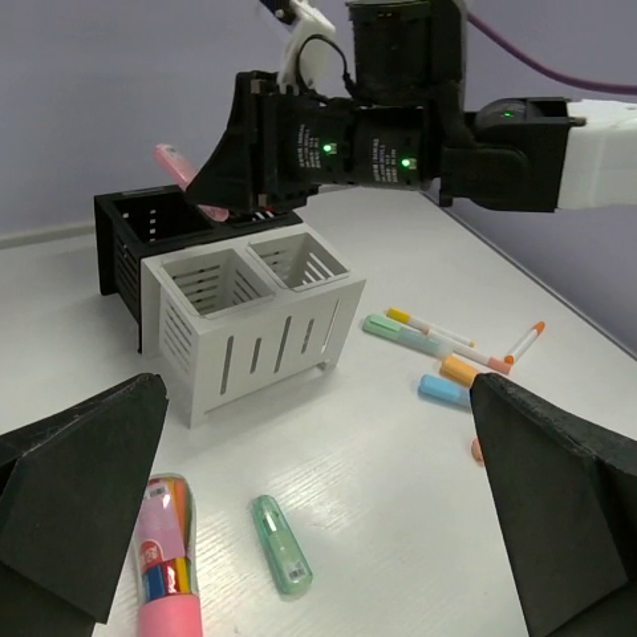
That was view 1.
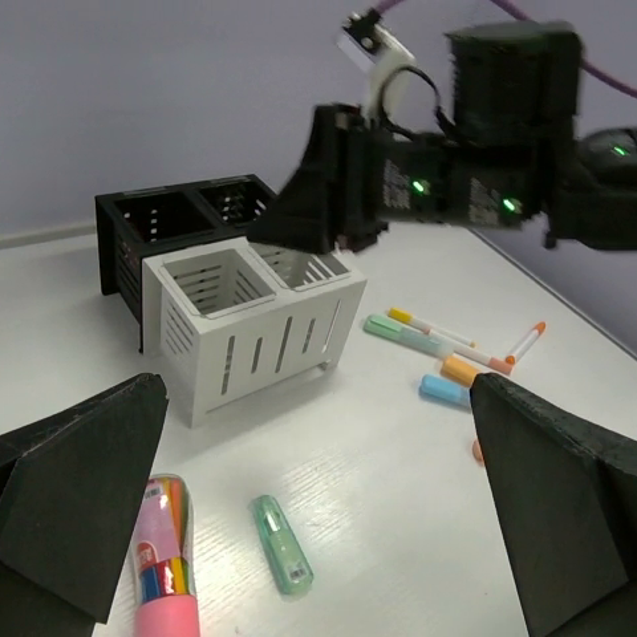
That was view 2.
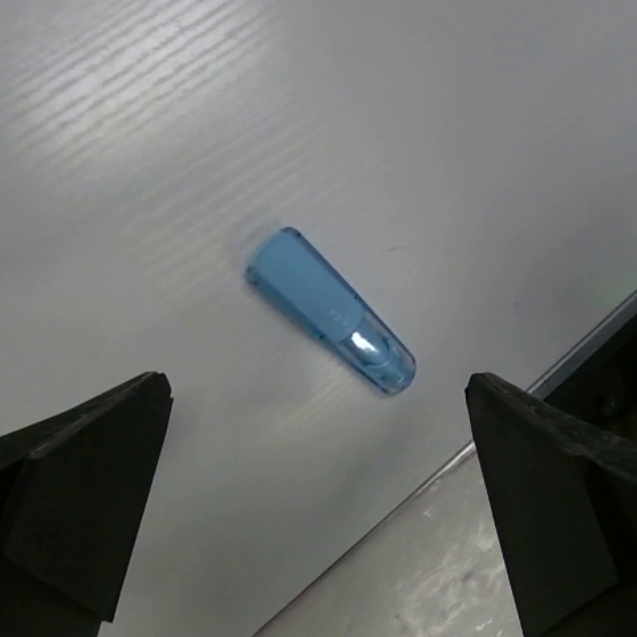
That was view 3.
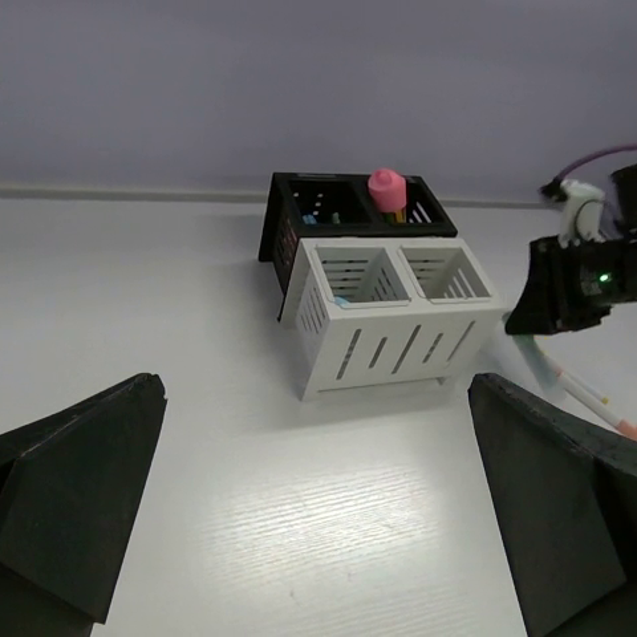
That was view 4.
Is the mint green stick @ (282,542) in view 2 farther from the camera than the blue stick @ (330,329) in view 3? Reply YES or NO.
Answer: YES.
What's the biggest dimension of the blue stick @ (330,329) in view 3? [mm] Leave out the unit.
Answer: 88
